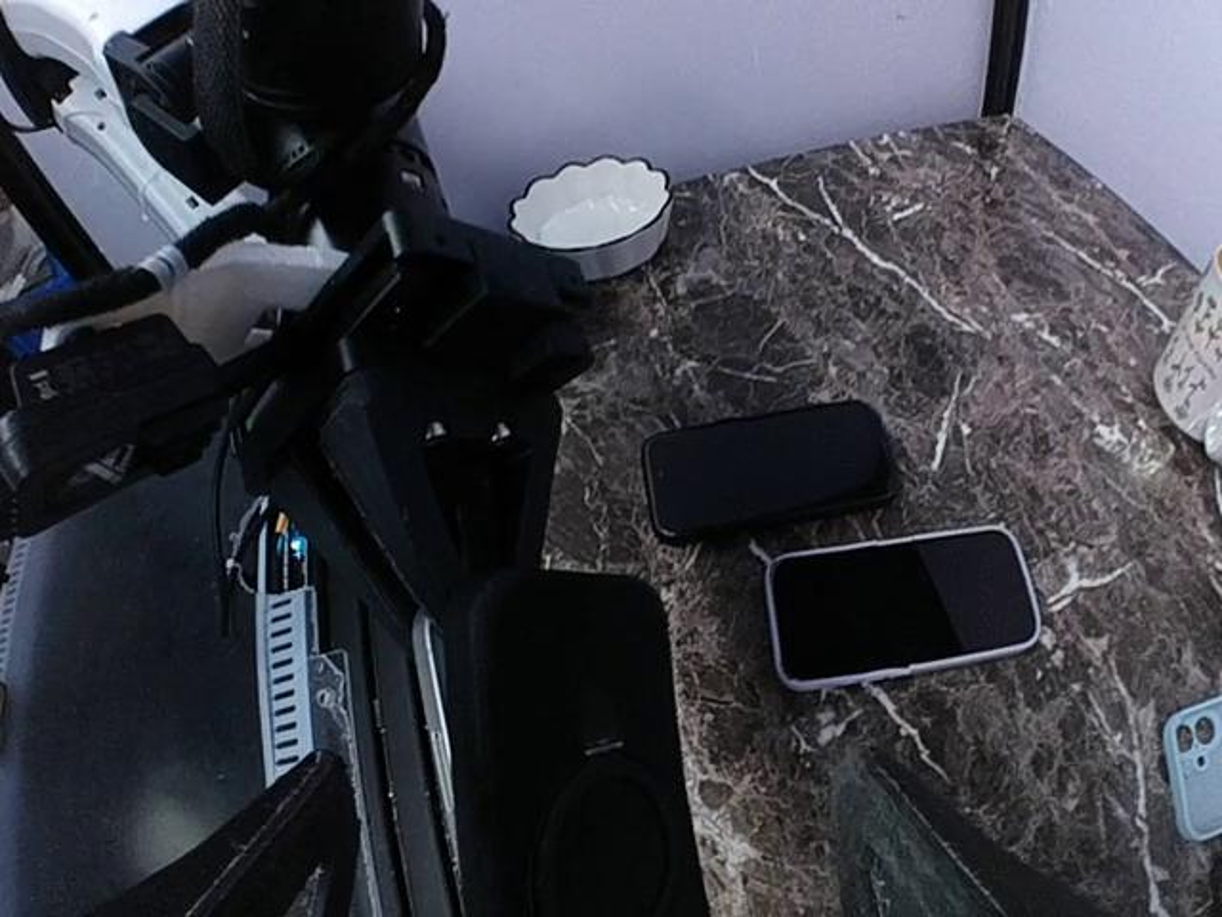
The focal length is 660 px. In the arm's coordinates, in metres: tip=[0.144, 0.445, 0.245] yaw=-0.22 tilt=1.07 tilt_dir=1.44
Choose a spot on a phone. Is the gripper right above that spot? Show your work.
Phone: at (927, 602)
Spot straight below the gripper: (641, 819)
Offset right in the picture ≈ 0.140 m
Offset up in the picture ≈ 0.106 m
Picture right, in the arm's axes = (cos(yaw), sin(yaw)) = (cos(-0.22), sin(-0.22)) = (0.976, -0.218)
Picture up, in the arm's axes = (-sin(yaw), cos(yaw)) = (0.218, 0.976)
Move = offset right × picture right + offset up × picture up = 0.140 × (0.976, -0.218) + 0.106 × (0.218, 0.976) = (0.160, 0.073) m
New position = tip + move = (0.144, 0.445) + (0.160, 0.073) = (0.304, 0.518) m
Length of the move = √(0.160² + 0.073²) = 0.176 m
Lined up (within 0.02 m)? 0.176 ≥ 0.02, so no
